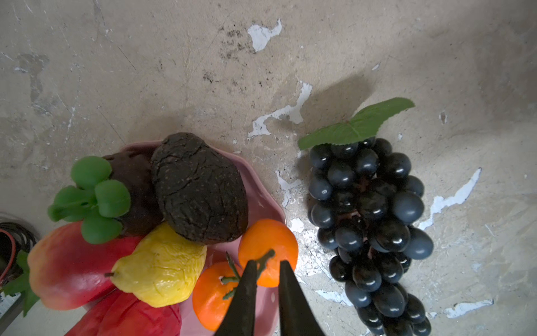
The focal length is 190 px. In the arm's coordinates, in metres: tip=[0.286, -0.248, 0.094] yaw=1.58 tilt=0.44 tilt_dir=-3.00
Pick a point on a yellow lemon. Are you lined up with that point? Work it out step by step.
Yellow lemon: pixel (159, 272)
Spot straight below the gripper: (269, 249)
Offset right in the image ≈ -0.071 m
Offset up in the image ≈ -0.015 m
Image right, in the arm's axes = (cos(yaw), sin(yaw)) = (cos(1.58), sin(1.58)) = (-0.009, 1.000)
Image up, in the arm's axes = (-sin(yaw), cos(yaw)) = (-1.000, -0.009)
Move = offset right × image right + offset up × image up = -0.071 × (-0.009, 1.000) + (-0.015) × (-1.000, -0.009) = (0.016, -0.071) m
New position = tip + move = (0.286, -0.248) + (0.016, -0.071) = (0.302, -0.319) m
Distance to move = √(0.016² + (-0.071)²) = 0.073 m
Lined up (within 0.02 m)? 0.073 ≥ 0.02, so no
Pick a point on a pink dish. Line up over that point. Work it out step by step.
Pink dish: pixel (263, 208)
Spot straight below the gripper: (269, 249)
Offset right in the image ≈ -0.008 m
Offset up in the image ≈ 0.013 m
Image right, in the arm's axes = (cos(yaw), sin(yaw)) = (cos(1.58), sin(1.58)) = (-0.009, 1.000)
Image up, in the arm's axes = (-sin(yaw), cos(yaw)) = (-1.000, -0.009)
Move = offset right × image right + offset up × image up = -0.008 × (-0.009, 1.000) + 0.013 × (-1.000, -0.009) = (-0.013, -0.008) m
New position = tip + move = (0.286, -0.248) + (-0.013, -0.008) = (0.273, -0.256) m
Distance to move = √((-0.013)² + (-0.008)²) = 0.015 m
Lined up to begin with (within 0.02 m)? 0.015 < 0.02, so yes
